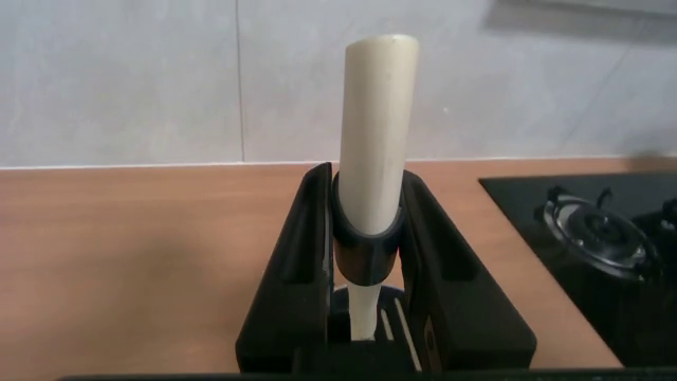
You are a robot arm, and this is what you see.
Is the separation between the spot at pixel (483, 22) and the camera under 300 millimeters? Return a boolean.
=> False
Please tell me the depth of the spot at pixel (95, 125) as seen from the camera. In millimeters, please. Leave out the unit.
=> 618
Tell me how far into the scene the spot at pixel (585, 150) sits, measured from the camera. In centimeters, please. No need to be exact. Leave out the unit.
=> 100
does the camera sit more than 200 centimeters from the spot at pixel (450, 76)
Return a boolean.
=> False
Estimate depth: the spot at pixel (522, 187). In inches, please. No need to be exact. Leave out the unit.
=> 32
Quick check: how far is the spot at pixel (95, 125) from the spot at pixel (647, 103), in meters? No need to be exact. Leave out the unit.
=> 1.20
